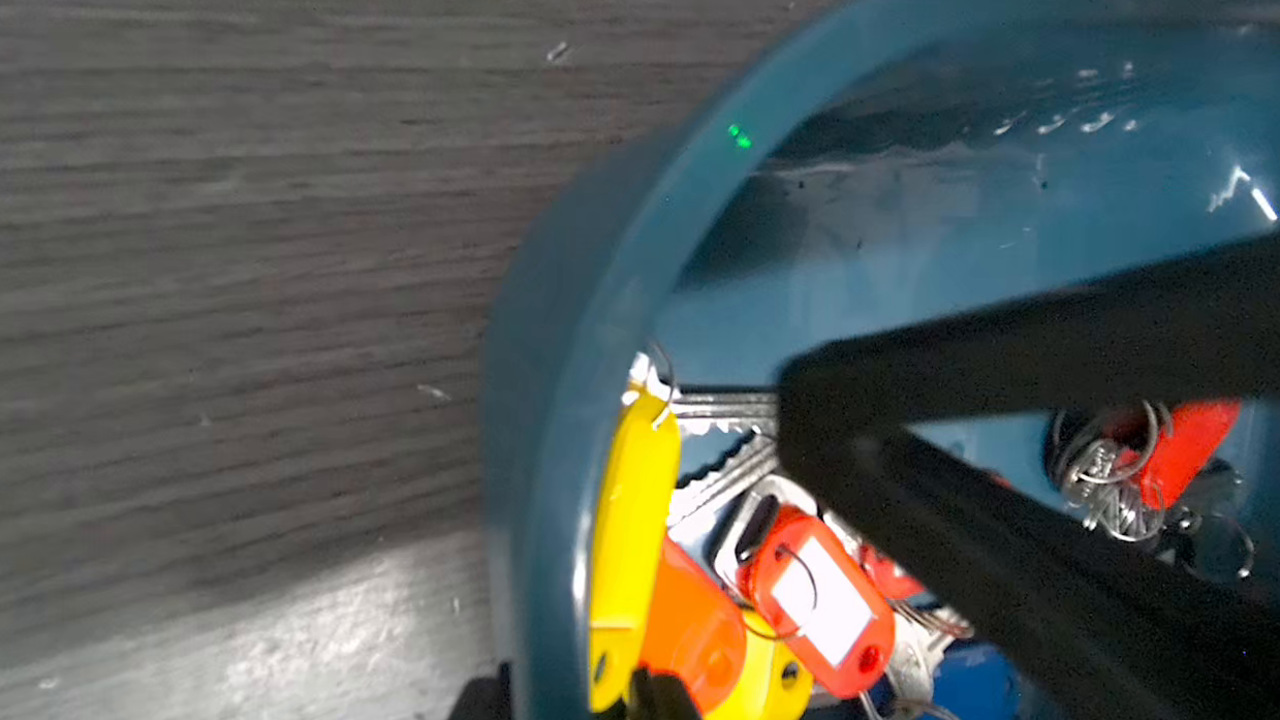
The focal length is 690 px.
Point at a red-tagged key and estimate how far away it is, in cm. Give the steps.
Location: (808, 585)
Opposite edges: (779, 634), (861, 568)
Apparent span = √((861 - 779)² + (634 - 568)²) = 105 px
True span ≈ 2.0 cm
Distance from the camera = focal length × true span / apparent span = 690 × 2.0 / 105 = 13.1 cm
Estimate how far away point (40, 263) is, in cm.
9.2
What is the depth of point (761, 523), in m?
0.128
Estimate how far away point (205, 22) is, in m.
0.094
